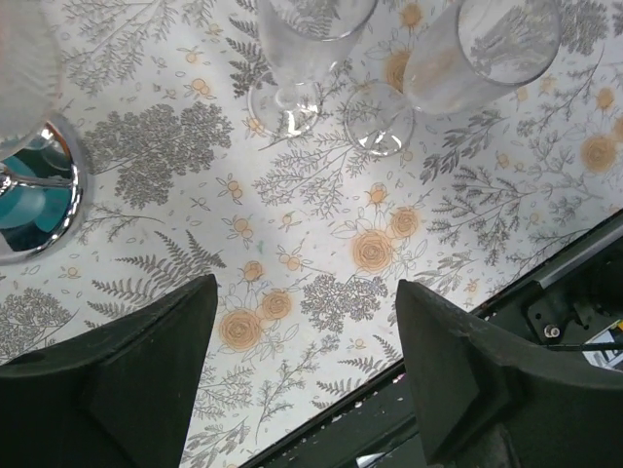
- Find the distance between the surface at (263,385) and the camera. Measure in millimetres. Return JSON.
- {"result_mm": 400}
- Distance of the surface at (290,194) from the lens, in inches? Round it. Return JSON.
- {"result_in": 15}
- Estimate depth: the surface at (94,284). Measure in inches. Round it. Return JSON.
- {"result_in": 15}
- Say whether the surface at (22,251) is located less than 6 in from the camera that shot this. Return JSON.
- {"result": false}
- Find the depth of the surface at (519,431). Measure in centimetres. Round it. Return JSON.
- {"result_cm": 6}
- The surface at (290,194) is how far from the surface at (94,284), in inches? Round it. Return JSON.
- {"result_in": 8}
